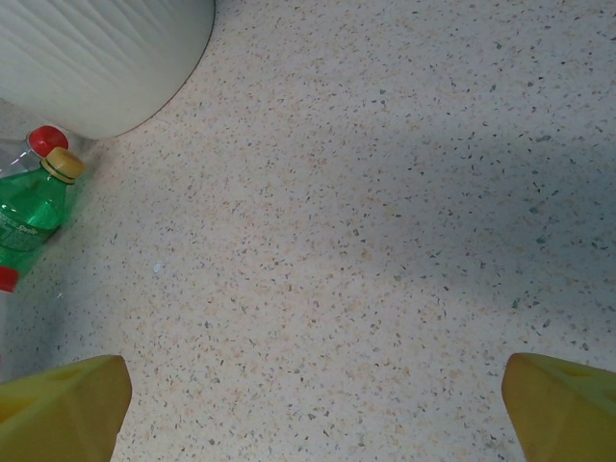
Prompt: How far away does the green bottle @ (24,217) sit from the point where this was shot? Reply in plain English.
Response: About 0.332 metres from the camera.

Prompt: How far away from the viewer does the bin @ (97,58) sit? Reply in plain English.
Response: About 0.296 metres from the camera.

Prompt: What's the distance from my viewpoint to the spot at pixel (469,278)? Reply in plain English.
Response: It's about 0.206 metres away.

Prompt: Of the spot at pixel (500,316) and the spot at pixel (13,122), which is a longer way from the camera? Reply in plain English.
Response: It's the spot at pixel (13,122).

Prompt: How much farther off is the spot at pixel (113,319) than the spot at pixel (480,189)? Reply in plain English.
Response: It's 0.085 metres deeper.

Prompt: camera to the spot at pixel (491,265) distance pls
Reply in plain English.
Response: Looks like 0.204 metres.

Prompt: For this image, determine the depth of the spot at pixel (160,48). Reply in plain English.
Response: About 0.323 metres from the camera.

